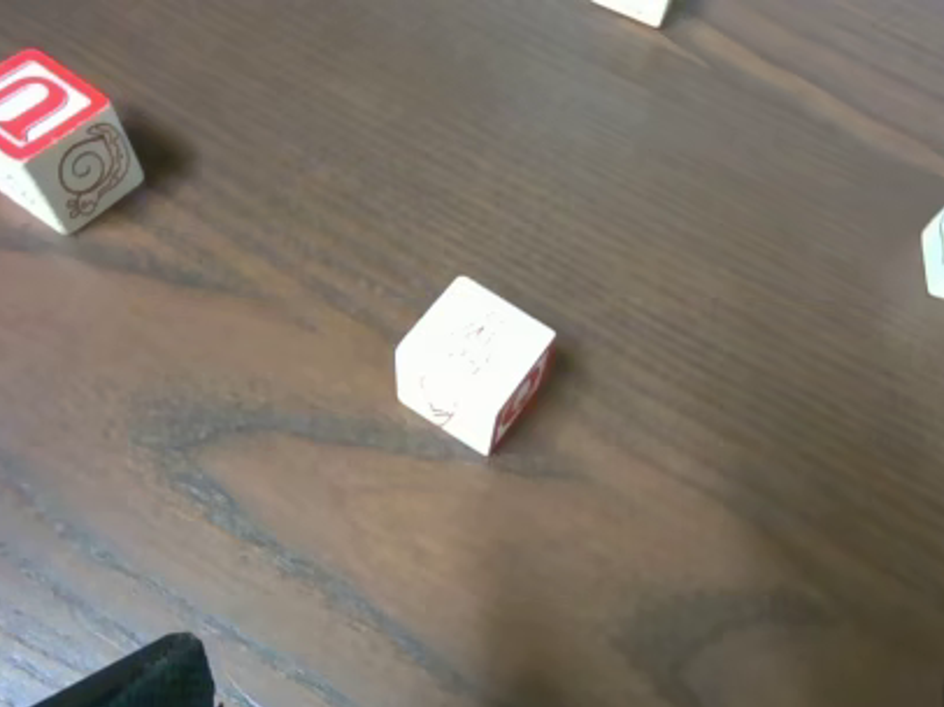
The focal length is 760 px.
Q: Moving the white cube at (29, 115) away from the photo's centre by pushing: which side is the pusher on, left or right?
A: right
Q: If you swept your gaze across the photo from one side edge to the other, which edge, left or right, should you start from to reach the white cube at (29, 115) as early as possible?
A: left
